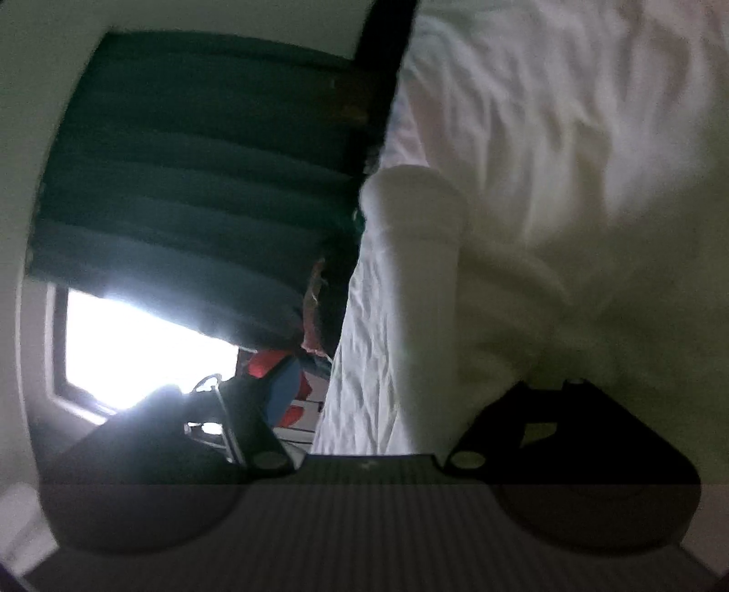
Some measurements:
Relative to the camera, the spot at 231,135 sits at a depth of 58.3 inches.
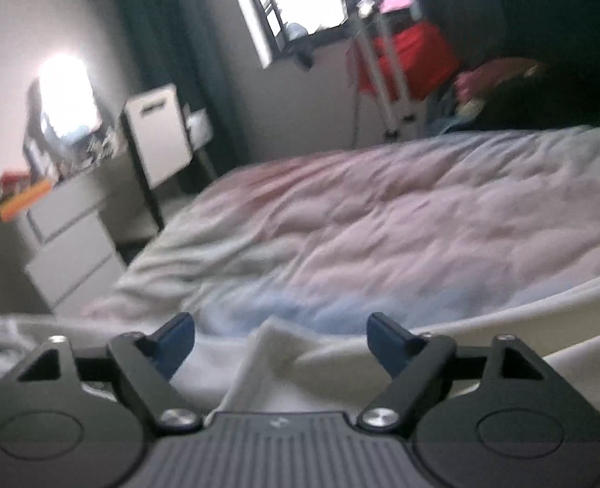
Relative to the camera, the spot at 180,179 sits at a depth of 73.5 inches.
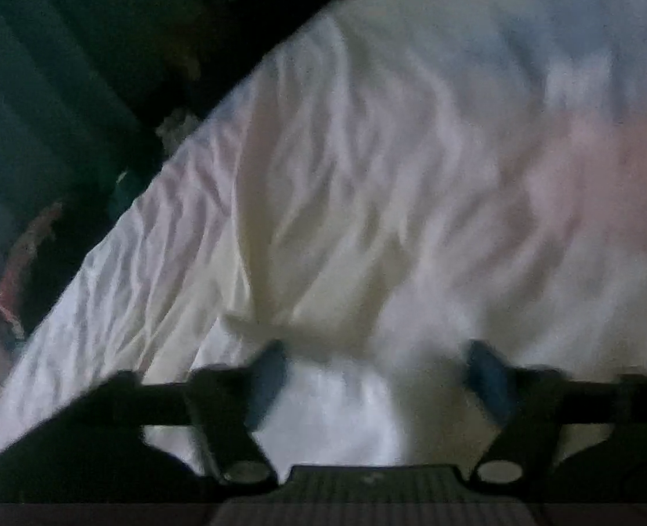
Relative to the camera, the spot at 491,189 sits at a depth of 10.7 inches.
